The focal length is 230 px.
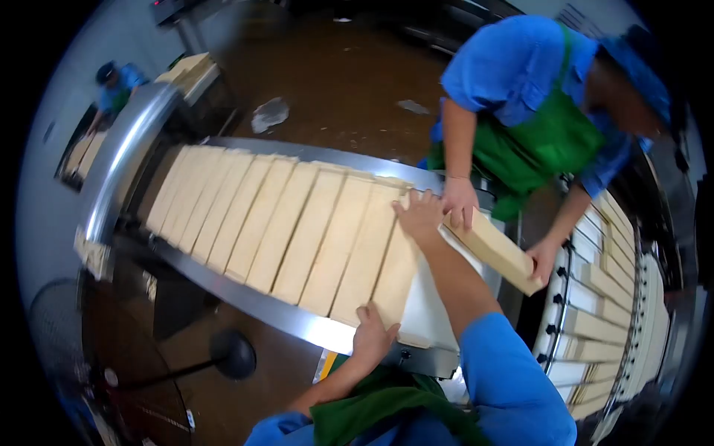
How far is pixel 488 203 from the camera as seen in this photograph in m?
0.598

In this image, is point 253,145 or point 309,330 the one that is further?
point 253,145

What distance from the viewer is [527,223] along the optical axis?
1853 millimetres

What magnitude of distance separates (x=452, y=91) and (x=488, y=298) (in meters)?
0.433

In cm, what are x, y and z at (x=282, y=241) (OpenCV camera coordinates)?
(-21.1, 2.3, 56.2)

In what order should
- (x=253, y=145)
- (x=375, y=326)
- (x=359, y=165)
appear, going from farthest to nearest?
(x=253, y=145), (x=359, y=165), (x=375, y=326)

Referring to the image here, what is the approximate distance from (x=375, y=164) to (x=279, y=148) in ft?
1.067

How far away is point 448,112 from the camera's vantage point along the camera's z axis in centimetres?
45.0

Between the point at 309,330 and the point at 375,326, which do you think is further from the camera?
the point at 309,330

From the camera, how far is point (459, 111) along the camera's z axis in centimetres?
44.3

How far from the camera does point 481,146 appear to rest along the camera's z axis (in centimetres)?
52.0

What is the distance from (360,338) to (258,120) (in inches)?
80.11

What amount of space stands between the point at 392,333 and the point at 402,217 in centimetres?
26.9

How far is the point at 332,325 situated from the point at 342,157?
18.37 inches

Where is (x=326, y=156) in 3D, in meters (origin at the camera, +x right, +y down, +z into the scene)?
(-0.116, -0.230, 0.655)

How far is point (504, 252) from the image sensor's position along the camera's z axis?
503 millimetres

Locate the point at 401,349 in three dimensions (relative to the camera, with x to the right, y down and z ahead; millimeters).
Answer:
(91, 285, 502)

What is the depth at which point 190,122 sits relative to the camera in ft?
3.694

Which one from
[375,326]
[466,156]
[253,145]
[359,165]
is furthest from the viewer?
[253,145]

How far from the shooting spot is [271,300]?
1.733 feet

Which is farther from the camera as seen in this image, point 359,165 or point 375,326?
point 359,165

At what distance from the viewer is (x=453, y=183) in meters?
0.538

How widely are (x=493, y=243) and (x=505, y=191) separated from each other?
0.305 metres
